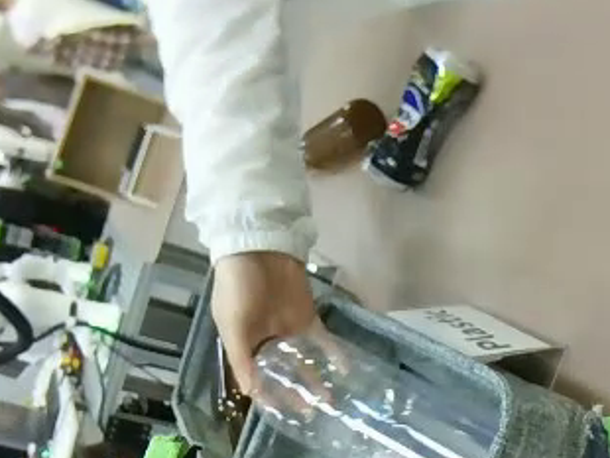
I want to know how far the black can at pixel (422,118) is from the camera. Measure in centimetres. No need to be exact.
64 cm.
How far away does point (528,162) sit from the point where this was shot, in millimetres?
539 mm.
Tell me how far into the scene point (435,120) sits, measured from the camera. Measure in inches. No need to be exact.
25 in.
